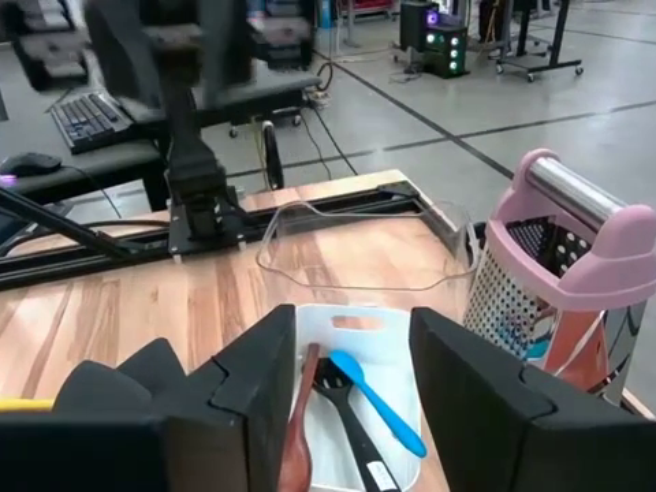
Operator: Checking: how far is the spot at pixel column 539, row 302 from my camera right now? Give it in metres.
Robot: 0.32m
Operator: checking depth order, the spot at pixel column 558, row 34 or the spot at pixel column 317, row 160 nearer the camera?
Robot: The spot at pixel column 317, row 160
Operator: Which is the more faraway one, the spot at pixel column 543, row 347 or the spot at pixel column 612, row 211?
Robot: The spot at pixel column 543, row 347
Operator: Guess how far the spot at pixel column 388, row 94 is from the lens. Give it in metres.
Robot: 4.62m
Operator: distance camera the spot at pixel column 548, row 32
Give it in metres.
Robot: 5.26m
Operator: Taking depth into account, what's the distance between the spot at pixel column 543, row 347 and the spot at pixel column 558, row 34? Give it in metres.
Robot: 5.46m
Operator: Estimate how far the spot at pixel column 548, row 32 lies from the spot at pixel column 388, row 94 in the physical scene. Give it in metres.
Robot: 2.26m
